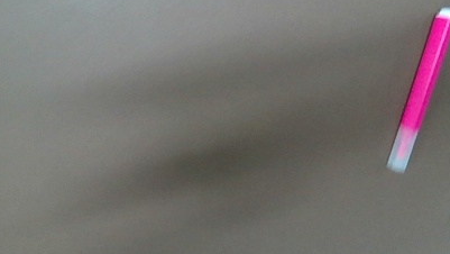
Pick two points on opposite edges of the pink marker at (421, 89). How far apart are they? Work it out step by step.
Physical size ≈ 13.4 cm
Edges: (394, 171), (449, 8)
Apparent size = √((449 − 394)² + (171 − 8)²) = 172 px
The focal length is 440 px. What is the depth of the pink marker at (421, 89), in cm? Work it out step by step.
Depth = focal length × physical size ÷ apparent size = 440 × 13.4 ÷ 172 = 34.3 cm
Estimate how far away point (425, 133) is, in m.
0.355
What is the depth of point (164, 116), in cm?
33.2
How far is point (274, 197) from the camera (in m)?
0.360
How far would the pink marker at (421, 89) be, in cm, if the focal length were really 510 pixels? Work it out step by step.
Depth = focal length × physical size ÷ apparent size = 510 × 13.4 ÷ 172 = 39.7 cm
